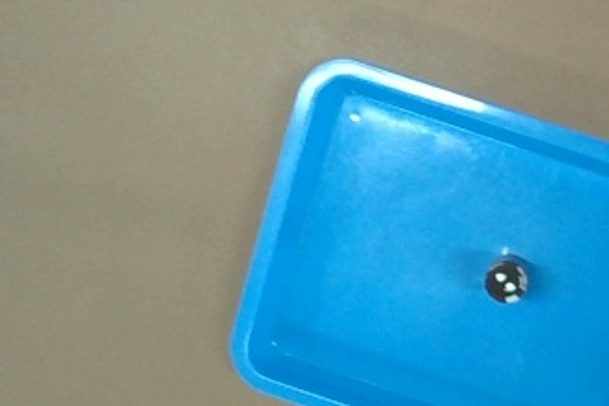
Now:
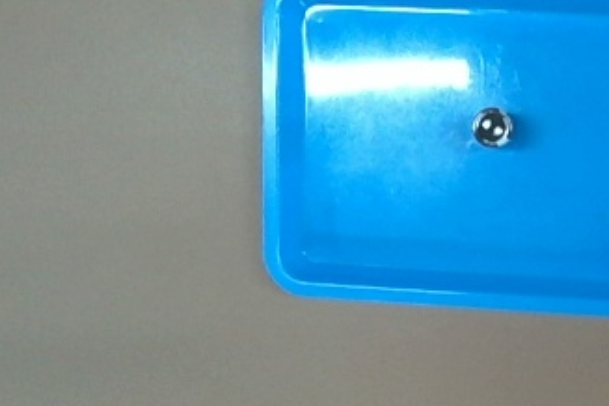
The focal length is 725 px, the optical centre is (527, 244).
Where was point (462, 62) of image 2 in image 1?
[492, 196]
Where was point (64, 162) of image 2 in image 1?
[42, 179]
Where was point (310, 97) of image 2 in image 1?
[323, 187]
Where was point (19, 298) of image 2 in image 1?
out of view
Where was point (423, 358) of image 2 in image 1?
out of view
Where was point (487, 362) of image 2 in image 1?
out of view
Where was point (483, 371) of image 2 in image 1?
out of view
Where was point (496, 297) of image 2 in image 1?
out of view
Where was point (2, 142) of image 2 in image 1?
out of view
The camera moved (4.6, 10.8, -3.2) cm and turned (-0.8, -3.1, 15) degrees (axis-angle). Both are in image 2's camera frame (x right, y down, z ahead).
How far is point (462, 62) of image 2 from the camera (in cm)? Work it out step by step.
Same point in image 1: (492, 196)
Lens distortion: small
With the camera's turn undone = (492, 196) rotated by (0.8, 3.1, -15) degrees = (518, 192)
Disparity in y = 192 - 62 = 130 px
Pixels from centre = 192 - 244 = -52 px
Depth = (focal length · move down - pixels from centre · move ahead) / disparity = (725 · 10.8 - (-52) · (-3.2)) / 130 = (7830 - 166.4) / 130 = 7663.6 / 130 = 59.0 cm
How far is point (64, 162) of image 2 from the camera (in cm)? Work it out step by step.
Same point in image 1: (42, 179)
Lens distortion: small
With the camera's turn undone = (42, 179) rotated by (0.8, 3.1, -15) degrees = (95, 290)
Disparity in y = 290 - 162 = 128 px
Pixels from centre = 290 - 244 = 46 px
Depth = (focal length · move down - pixels from centre · move ahead) / disparity = (725 · 10.8 - 46 · (-3.2)) / 128 = (7830 - (-147.2)) / 128 = 7977.2 / 128 = 62.3 cm
